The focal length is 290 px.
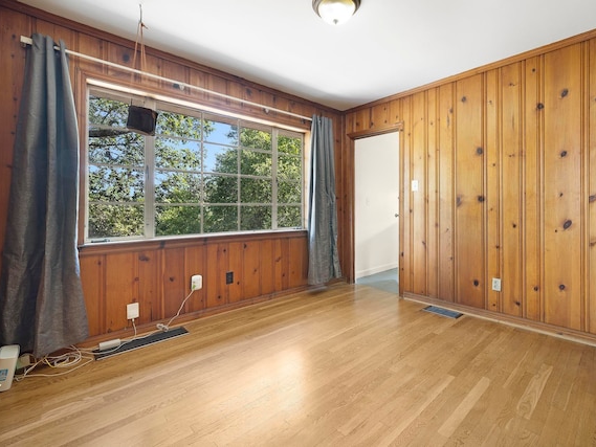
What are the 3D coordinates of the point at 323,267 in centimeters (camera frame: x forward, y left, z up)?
(375, -33, -56)

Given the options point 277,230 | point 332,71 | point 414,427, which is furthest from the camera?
point 277,230

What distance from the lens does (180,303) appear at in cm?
278

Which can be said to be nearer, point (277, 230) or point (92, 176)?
point (92, 176)

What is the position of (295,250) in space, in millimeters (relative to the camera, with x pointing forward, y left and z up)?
(3666, 18, -337)

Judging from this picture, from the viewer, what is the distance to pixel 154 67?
2.60 m

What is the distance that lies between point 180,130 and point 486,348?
10.6 feet

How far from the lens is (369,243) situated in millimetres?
4624

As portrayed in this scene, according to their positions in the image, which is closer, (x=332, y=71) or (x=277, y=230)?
(x=332, y=71)

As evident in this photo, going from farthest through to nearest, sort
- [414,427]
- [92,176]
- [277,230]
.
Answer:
[277,230] > [92,176] > [414,427]

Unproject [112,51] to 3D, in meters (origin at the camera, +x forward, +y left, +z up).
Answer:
(2.41, 1.46, 1.36)

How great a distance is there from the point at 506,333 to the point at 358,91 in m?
2.87

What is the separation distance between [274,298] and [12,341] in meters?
2.15

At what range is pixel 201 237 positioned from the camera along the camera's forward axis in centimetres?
289

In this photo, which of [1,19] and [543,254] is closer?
[1,19]

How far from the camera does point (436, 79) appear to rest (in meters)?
3.02

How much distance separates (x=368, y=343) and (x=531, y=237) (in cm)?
173

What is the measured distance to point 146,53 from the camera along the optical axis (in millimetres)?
2551

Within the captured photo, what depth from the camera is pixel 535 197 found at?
2469 mm

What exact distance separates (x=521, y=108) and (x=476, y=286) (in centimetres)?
170

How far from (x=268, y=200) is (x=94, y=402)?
2.34m

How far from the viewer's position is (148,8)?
2.07 meters

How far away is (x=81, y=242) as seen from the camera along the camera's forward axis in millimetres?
2293
